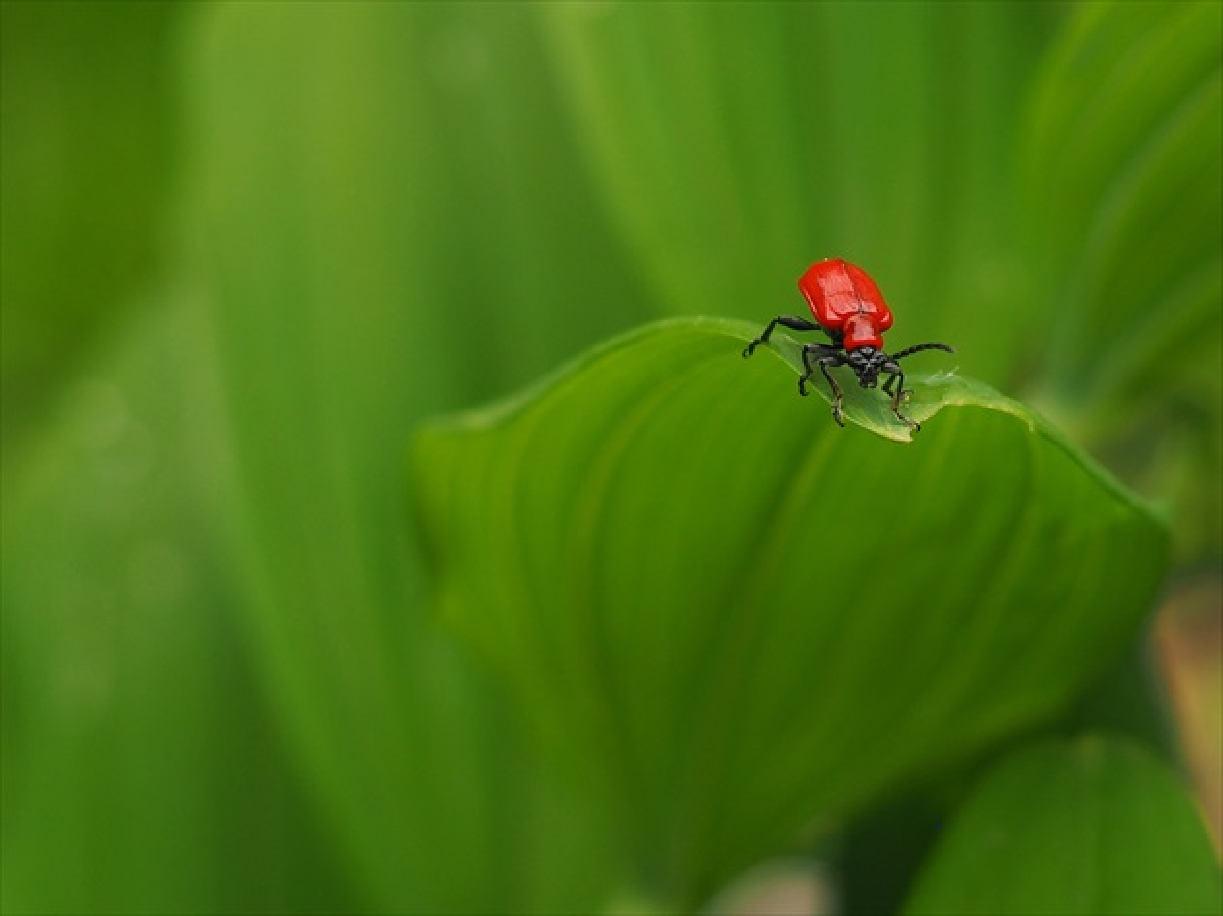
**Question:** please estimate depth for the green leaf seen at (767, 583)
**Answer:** 0.093 meters.

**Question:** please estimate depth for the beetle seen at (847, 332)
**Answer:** 0.099 meters.

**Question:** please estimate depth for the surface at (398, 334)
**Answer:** 0.120 meters.

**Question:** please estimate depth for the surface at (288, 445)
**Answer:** 0.114 meters.

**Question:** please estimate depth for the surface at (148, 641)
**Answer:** 0.122 meters.

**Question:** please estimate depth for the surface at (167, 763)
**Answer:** 0.121 meters.

